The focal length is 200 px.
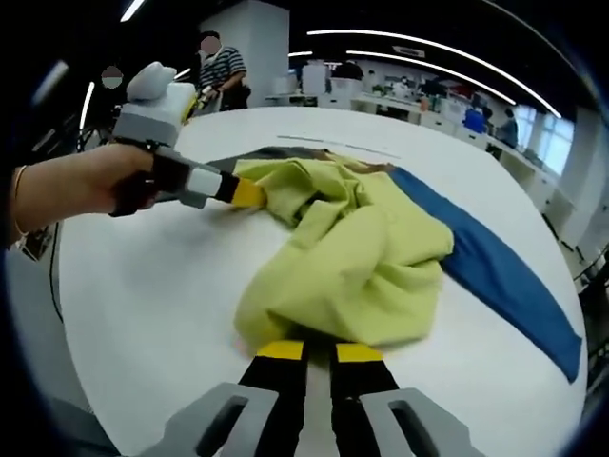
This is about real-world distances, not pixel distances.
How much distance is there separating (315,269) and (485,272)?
0.175m

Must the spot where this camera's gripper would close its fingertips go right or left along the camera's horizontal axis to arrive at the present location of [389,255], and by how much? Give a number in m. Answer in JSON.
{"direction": "right", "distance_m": 0.047}

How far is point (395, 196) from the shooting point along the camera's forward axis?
0.751 ft

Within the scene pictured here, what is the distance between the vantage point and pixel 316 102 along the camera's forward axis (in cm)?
193.0

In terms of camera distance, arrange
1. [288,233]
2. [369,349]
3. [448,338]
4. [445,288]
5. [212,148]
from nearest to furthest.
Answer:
[369,349] < [448,338] < [445,288] < [288,233] < [212,148]

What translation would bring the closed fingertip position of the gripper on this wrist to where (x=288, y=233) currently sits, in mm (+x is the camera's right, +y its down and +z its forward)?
(-35, -65, 59)

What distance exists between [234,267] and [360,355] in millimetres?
121

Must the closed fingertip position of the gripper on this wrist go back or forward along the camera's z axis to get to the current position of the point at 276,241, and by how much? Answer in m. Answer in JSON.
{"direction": "forward", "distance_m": 0.052}

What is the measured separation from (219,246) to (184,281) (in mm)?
48

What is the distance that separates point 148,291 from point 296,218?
0.161 m

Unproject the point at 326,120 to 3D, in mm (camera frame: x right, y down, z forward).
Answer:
(40, -385, 542)

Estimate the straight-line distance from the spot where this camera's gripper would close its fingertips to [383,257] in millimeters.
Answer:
63

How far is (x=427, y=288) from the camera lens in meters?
0.140

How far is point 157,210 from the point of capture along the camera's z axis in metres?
0.224

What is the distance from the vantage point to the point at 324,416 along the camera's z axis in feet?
0.279

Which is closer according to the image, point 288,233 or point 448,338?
point 448,338

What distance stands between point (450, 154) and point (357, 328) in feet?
1.675

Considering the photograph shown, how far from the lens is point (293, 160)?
17.1cm

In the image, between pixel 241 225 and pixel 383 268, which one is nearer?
pixel 383 268

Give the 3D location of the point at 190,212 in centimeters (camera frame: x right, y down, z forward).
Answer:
(-15.3, -4.0, 21.6)

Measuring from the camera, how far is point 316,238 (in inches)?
6.45

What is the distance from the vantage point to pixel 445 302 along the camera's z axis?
0.439 ft

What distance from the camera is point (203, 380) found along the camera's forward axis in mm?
95

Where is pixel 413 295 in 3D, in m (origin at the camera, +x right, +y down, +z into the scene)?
(0.075, 0.038, 0.136)

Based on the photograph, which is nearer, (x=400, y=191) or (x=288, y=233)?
(x=288, y=233)

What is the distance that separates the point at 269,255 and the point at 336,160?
0.199m

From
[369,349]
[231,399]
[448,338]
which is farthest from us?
[448,338]
